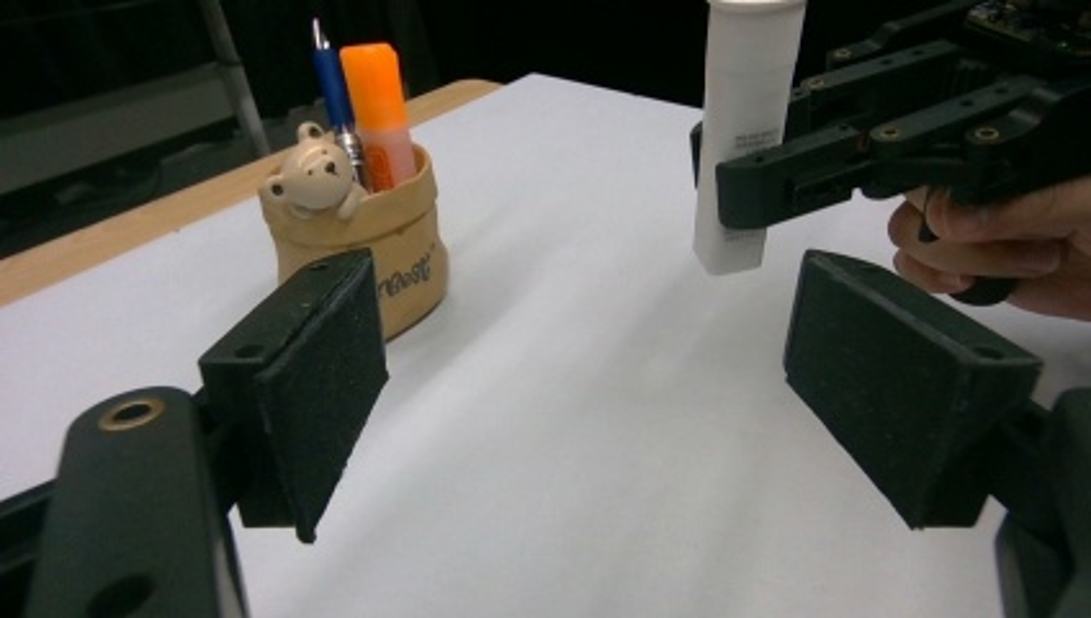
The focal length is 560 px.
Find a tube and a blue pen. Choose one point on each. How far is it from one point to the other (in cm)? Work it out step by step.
Tube: pixel (744, 142), depth ≈ 16.3 cm
Blue pen: pixel (333, 83), depth ≈ 27.0 cm
Offset in the image plane ≈ 17.3 cm
Depth offset = 27.0 - 16.3 = 10.7 cm
Distance = √(offset in the image plane² + depth offset²) = √(17.3² + 10.7²) = 20.3 cm
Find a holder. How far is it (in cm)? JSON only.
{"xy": [387, 243], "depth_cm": 24.9}
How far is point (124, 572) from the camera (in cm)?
4.7
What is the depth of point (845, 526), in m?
0.20
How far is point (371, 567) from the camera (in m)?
0.19
